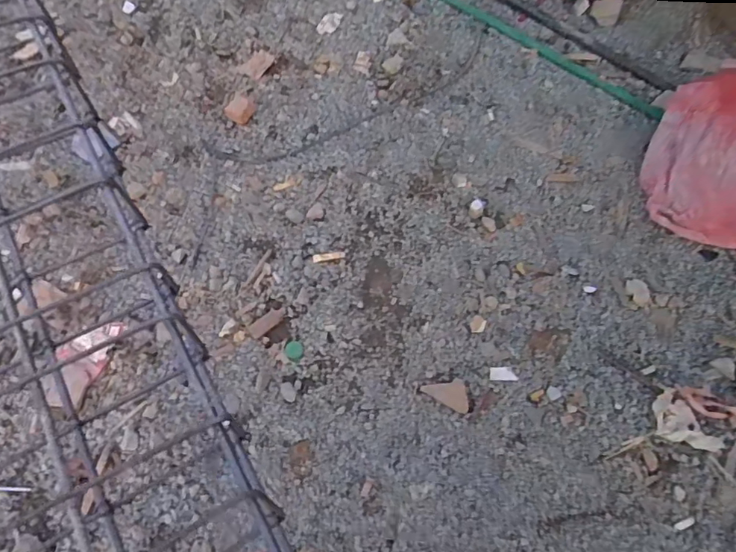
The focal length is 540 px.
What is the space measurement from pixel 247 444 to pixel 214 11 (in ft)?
3.132

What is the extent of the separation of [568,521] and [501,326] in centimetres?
31.6

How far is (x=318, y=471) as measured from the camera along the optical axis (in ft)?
2.729

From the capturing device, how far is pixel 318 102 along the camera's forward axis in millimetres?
1123

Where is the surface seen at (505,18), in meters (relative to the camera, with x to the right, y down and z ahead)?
(0.307, -0.574, 1.177)

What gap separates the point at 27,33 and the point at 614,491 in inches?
54.97

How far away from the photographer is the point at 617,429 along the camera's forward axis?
0.838m

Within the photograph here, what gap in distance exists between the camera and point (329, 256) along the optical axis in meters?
0.979

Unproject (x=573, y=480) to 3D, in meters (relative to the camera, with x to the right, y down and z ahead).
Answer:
(0.322, 0.320, 0.822)

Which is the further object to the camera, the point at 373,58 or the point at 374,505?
the point at 373,58

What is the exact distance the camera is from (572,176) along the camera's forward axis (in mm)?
999

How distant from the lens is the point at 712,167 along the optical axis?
3.011ft

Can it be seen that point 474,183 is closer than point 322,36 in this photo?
Yes

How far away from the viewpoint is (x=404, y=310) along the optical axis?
93.1 cm

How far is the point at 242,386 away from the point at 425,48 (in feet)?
2.628

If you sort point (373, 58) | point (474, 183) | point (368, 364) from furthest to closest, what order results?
1. point (373, 58)
2. point (474, 183)
3. point (368, 364)

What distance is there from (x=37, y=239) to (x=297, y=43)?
0.651 metres

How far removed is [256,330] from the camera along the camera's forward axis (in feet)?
3.032

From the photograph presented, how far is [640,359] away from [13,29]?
1362mm

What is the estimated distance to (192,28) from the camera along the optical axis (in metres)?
1.212

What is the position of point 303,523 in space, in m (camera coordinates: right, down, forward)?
(-0.095, 0.369, 0.806)

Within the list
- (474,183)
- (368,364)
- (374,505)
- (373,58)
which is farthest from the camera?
(373,58)

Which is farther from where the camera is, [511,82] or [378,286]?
[511,82]
